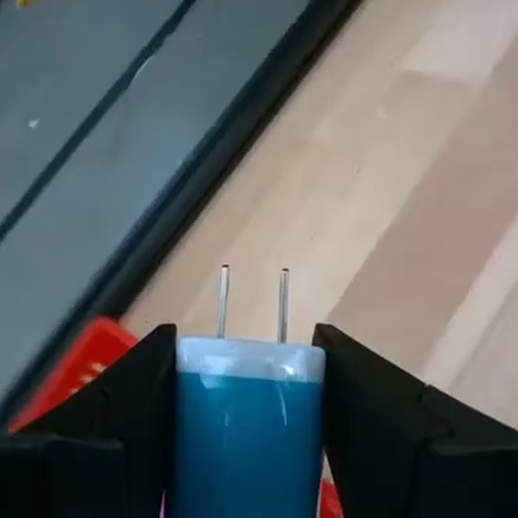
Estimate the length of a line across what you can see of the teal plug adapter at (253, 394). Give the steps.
Real span ≈ 2.5 cm
Edge pixels: (177, 390), (319, 398)
Span in the image = √((319 - 177)² + (398 - 390)²) = 142 px
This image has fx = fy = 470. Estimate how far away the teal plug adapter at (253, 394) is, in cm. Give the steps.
Depth = focal length · real span / span in the image = 470 · 2.5 / 142 = 8.3 cm
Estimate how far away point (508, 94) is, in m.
0.245
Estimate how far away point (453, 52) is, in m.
0.269
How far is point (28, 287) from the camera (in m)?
1.493
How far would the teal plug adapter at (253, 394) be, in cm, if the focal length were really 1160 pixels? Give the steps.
Depth = focal length · real span / span in the image = 1160 · 2.5 / 142 = 20.4 cm
